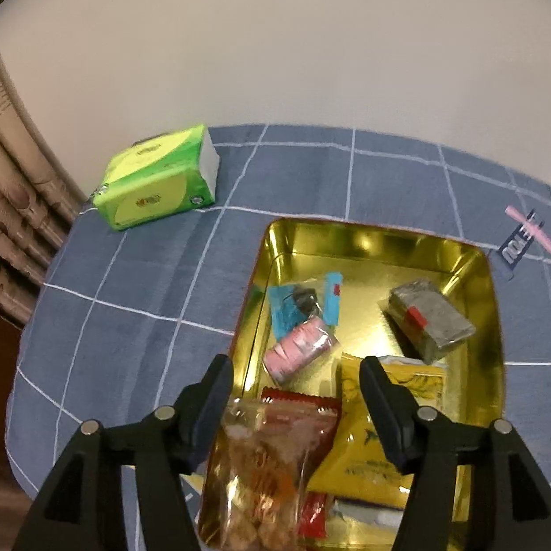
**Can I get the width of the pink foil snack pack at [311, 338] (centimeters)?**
That'd be about 2.3 centimeters.

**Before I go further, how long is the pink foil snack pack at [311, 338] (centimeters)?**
I'd say 4.8 centimeters.

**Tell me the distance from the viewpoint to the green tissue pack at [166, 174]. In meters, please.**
Estimated at 0.225 meters.

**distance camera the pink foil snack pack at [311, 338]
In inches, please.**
That's 6.7 inches.

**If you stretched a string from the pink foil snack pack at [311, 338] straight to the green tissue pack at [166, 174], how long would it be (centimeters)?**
The distance is about 20.3 centimeters.

